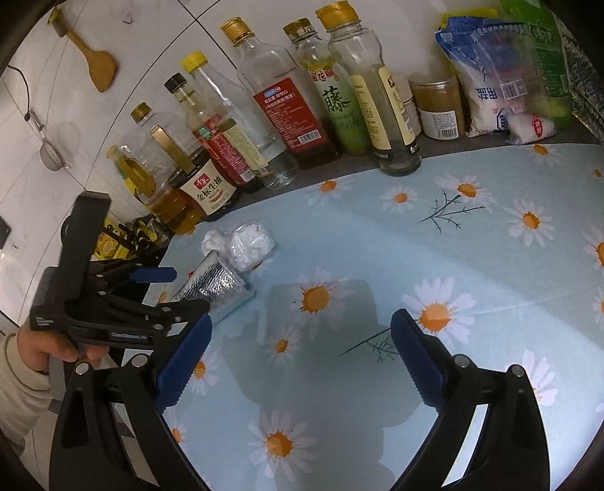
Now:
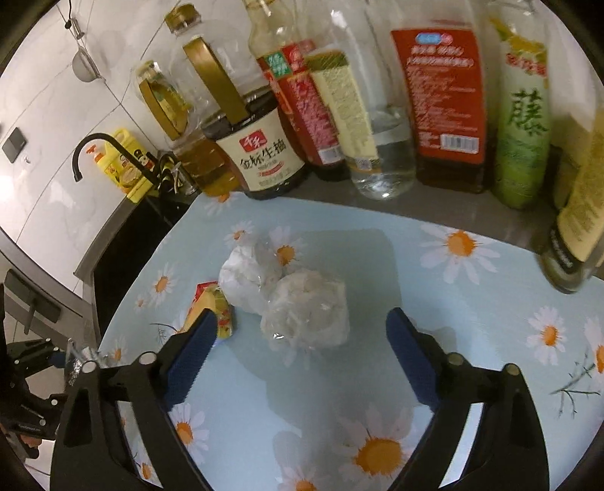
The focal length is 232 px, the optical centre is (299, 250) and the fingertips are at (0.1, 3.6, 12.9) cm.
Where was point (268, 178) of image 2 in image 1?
[216, 203]
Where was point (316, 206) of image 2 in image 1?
[249, 207]
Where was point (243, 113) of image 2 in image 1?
[192, 166]
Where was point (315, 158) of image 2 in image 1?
[240, 180]
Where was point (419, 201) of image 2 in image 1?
[306, 178]
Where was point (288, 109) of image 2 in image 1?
[216, 156]
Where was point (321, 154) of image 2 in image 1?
[242, 177]
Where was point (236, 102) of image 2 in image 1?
[186, 160]
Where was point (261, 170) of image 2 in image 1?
[210, 198]
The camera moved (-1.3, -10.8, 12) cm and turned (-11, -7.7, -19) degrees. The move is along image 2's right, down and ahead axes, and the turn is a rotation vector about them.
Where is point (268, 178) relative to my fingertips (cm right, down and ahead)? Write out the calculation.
Match in image 1: (216, 203)
Lens distortion: too large to triangulate
Depth ~ 24.8 cm
Right of the camera ~ -3.4 cm
Down from the camera ~ -8.0 cm
Offset = (right, down, depth) - fingertips = (-3.4, -8.0, 24.8) - (0.1, 3.6, 12.9) = (-3.5, -11.6, 11.9) cm
Between the fingers? no
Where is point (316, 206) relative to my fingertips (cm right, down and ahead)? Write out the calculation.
Match in image 1: (249, 207)
Lens distortion: small
With the camera's turn undone = (249, 207) rotated by (11, 7.7, 19) degrees = (303, 151)
Parallax in y = 151 - 206 = -55 px
Pixels from centre = 151 - 250 = -99 px
Depth = (focal length * move down - pixels from centre * move ahead) / parallax = (232 * (-10.8) - (-99) * 12) / (-55) = (-2505.6 - (-1188)) / (-55) = -1317.6 / (-55) = 24.0 cm
Right of the camera = (x - centre x) * depth / focal length = (316 - 299) * 24.0 / 232 = 1.8 cm
Down from the camera = (y - centre y) * depth / focal length = (206 - 250) * 24.0 / 232 = -4.6 cm
Offset = (right, down, depth) - fingertips = (1.8, -4.6, 24.0) - (0.1, 3.6, 12.9) = (1.7, -8.2, 11.1) cm
Between the fingers? no
